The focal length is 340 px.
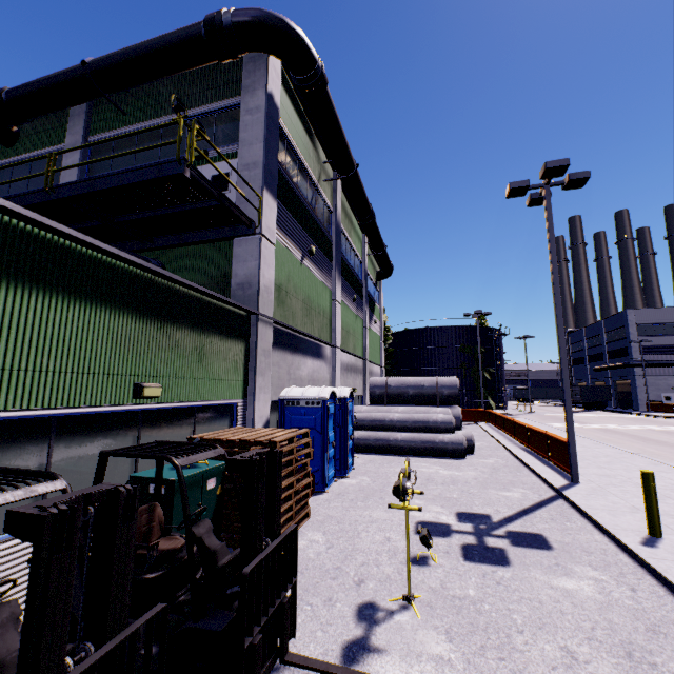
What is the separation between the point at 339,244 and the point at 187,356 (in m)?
13.4

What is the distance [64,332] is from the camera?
490cm

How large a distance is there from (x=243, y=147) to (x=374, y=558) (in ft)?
38.6

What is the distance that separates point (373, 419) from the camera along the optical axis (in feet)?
53.3

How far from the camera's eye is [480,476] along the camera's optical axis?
11445 millimetres

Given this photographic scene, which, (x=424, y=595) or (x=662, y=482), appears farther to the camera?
(x=662, y=482)

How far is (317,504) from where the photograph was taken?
28.1 ft

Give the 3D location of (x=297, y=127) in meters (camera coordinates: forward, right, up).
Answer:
(14.07, -1.65, 8.73)

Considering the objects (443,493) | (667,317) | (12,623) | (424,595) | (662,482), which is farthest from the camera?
(667,317)

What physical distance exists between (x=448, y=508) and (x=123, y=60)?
1688cm

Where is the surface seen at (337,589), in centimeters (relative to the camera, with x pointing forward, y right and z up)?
(496, 1, -371)

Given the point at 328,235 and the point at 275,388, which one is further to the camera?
the point at 328,235

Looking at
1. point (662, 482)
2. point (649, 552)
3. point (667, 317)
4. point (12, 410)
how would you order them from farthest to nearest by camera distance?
point (667, 317) > point (662, 482) > point (649, 552) > point (12, 410)

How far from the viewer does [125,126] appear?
12961mm

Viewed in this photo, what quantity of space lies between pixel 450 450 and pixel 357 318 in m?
11.6

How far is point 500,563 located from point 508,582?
23.1 inches

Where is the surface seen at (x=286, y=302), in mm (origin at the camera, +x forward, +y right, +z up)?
(12359, -1835, 1255)

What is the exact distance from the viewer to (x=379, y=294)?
33781mm

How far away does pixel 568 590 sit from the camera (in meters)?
4.95

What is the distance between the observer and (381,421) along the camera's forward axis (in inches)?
633

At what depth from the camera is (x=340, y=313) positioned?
18641 millimetres

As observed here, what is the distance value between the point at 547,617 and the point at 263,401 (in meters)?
7.65
